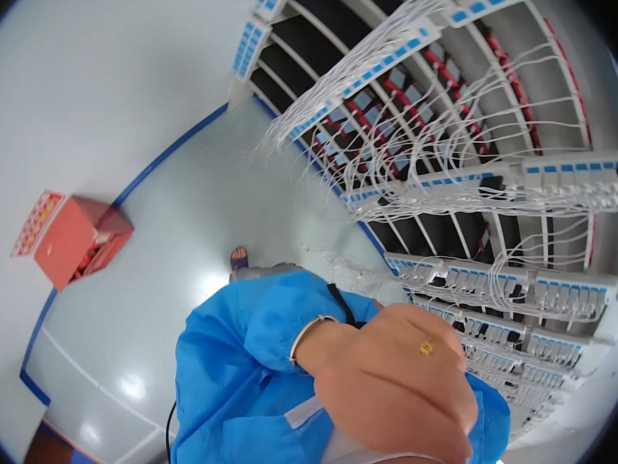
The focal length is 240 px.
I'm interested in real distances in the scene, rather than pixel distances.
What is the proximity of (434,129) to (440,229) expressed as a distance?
1.396 ft

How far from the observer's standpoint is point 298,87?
2.437ft

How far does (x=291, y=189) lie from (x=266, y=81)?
0.59 metres

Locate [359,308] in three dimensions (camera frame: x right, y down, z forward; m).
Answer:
(0.117, 0.174, 0.513)

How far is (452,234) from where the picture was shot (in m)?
0.85

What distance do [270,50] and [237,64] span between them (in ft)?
0.49

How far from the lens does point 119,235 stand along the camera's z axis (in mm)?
820

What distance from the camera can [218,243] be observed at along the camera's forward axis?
121.3 cm

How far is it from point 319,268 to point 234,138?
917 millimetres

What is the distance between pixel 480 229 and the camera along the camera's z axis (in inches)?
29.64

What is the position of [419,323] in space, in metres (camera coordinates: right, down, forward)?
(0.062, 0.051, 0.115)

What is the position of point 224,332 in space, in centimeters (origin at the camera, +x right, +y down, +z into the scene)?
(-10.3, 12.4, 25.9)

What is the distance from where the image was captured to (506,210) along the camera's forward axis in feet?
1.18

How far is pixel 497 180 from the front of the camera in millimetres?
427

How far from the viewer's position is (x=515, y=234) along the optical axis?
63.0 cm

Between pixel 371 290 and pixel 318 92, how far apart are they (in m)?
1.38

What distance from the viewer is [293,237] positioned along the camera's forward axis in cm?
136.5
